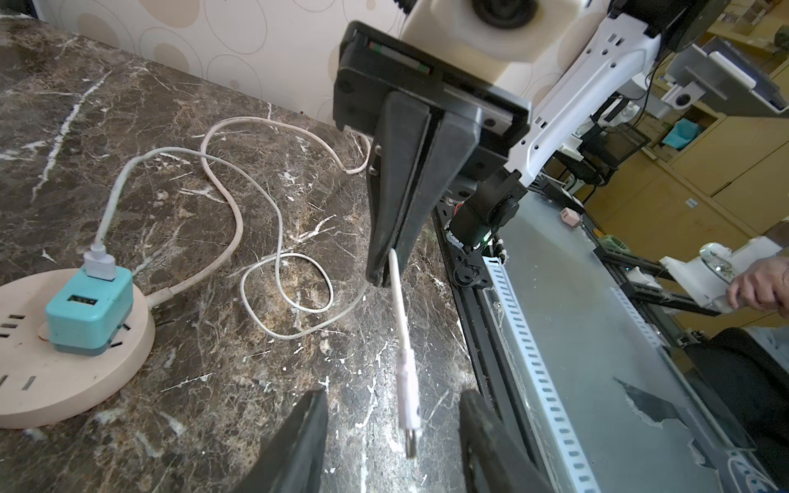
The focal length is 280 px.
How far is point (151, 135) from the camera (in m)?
0.378
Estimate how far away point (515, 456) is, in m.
0.065
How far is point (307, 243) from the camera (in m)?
0.370
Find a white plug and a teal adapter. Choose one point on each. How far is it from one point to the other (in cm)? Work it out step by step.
White plug: at (100, 262), depth: about 17.2 cm
Teal adapter: at (88, 309), depth: about 16.7 cm
Offset across the image: about 2.6 cm
Depth offset = 17.2 - 16.7 = 0.5 cm
Straight-line distance = sqrt(offset across the image^2 + depth offset^2) = sqrt(2.6^2 + 0.5^2) = 2.6 cm
